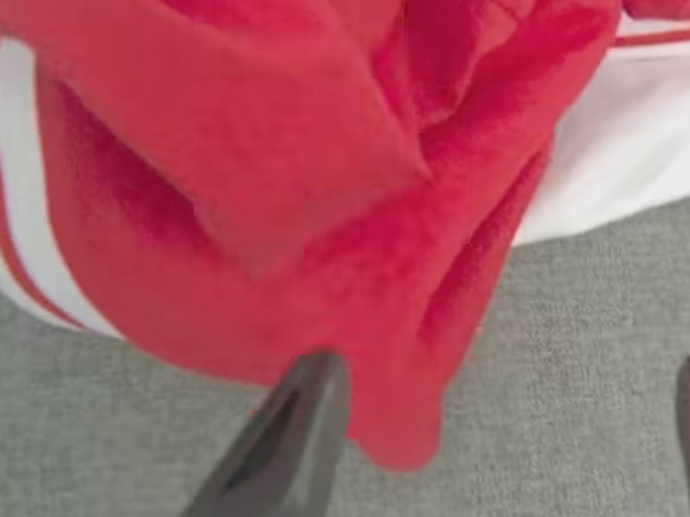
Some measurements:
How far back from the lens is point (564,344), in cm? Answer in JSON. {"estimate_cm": 19.4}
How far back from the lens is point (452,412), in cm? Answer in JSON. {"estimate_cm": 19.1}
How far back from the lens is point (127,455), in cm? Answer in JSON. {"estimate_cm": 20.2}
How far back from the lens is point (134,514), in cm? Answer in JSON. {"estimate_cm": 19.7}
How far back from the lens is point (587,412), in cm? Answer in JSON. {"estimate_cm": 19.0}
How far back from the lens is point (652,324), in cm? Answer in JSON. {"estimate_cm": 19.6}
